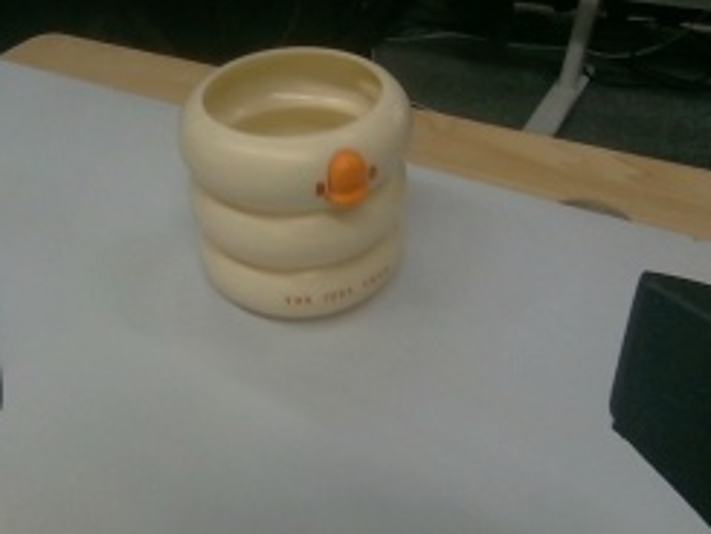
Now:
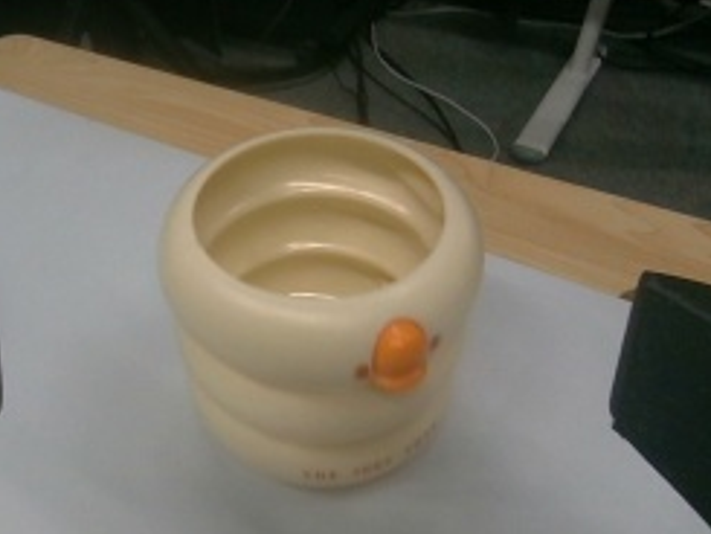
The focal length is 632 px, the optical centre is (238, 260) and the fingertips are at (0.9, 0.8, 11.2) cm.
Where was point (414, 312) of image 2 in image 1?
[355, 146]
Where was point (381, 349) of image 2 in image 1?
[332, 171]
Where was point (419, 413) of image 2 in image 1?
[373, 248]
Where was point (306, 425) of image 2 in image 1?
[283, 248]
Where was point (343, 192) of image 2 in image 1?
[314, 101]
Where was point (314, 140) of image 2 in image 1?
[293, 59]
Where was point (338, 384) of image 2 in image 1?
[303, 200]
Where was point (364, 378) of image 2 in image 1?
[322, 195]
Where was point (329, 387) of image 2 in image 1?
[297, 205]
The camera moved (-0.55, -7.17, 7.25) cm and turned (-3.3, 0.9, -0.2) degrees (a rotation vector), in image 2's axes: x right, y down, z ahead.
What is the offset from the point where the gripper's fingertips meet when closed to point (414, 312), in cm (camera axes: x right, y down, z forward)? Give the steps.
In image 1: (355, 146)
Lens distortion: small
Corrected for the turn = (355, 146) rotated by (3.3, -0.9, 0.2) degrees = (347, 109)
Parallax in y = 109 - 312 = -203 px
Pixels from centre = 109 - 260 = -151 px
Depth = (focal length * move down - pixels from centre * move ahead) / parallax = (632 * (-7.17) - (-151) * 7.25) / (-203) = (-4531.44 - (-1094.75)) / (-203) = -3436.69 / (-203) = 16.9 cm
Right of the camera = (x - centre x) * depth / focal length = (414 - 238) * 16.9 / 632 = 4.7 cm
Down from the camera = (y - centre y) * depth / focal length = (312 - 260) * 16.9 / 632 = 1.4 cm
Offset = (right, down, depth) - fingertips = (4.7, 1.4, 16.9) - (0.9, 0.8, 11.2) = (3.8, 0.6, 5.7) cm
Would the fingertips close on that exact spot? no
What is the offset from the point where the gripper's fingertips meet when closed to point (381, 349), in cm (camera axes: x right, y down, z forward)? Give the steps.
In image 1: (332, 171)
Lens distortion: small
Corrected for the turn = (332, 171) rotated by (3.3, -0.9, 0.2) degrees = (323, 134)
Parallax in y = 134 - 349 = -215 px
Pixels from centre = 134 - 260 = -126 px
Depth = (focal length * move down - pixels from centre * move ahead) / parallax = (632 * (-7.17) - (-126) * 7.25) / (-215) = (-4531.44 - (-913.5)) / (-215) = -3617.94 / (-215) = 16.8 cm
Right of the camera = (x - centre x) * depth / focal length = (381 - 238) * 16.8 / 632 = 3.8 cm
Down from the camera = (y - centre y) * depth / focal length = (349 - 260) * 16.8 / 632 = 2.4 cm
Offset = (right, down, depth) - fingertips = (3.8, 2.4, 16.8) - (0.9, 0.8, 11.2) = (2.9, 1.6, 5.6) cm
Would the fingertips close on that exact spot? no
